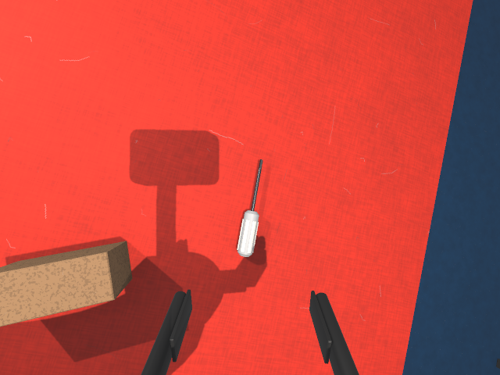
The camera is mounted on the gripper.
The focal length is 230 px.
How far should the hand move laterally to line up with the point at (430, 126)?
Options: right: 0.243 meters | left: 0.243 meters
right: 0.243 meters
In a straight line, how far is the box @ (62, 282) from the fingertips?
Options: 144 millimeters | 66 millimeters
144 millimeters
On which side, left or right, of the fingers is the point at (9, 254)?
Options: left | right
left
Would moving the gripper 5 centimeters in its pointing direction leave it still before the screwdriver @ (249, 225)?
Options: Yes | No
Yes
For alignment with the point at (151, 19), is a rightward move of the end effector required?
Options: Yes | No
No
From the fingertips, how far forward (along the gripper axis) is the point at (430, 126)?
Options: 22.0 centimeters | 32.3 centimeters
22.0 centimeters
